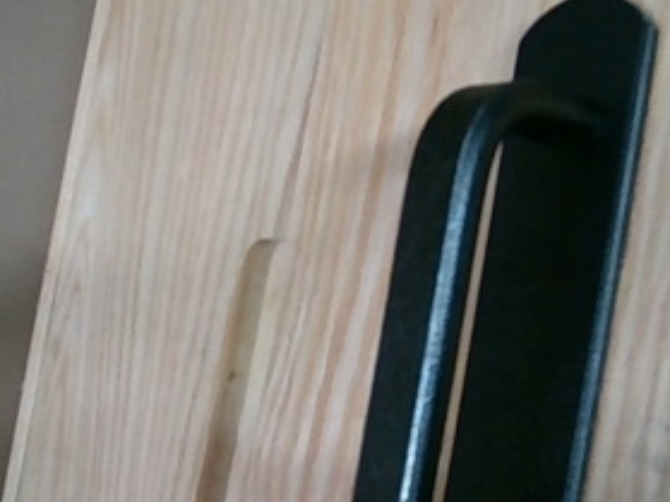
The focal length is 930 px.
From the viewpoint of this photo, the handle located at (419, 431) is 0.15 metres away.
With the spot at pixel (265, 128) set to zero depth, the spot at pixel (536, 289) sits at -0.10 metres.
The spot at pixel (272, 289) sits 0.26 metres from the camera.
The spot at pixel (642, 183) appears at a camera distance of 0.17 metres.
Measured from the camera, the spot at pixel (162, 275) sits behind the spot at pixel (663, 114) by 0.14 metres.
